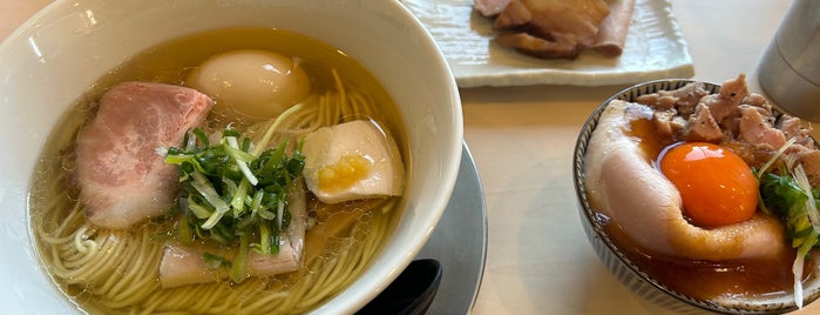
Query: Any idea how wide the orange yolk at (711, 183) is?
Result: 0.042 metres
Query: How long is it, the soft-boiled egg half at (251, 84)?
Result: 0.053 metres
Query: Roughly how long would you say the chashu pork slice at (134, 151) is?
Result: 0.063 metres
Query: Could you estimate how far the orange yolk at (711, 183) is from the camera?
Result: 0.343 metres
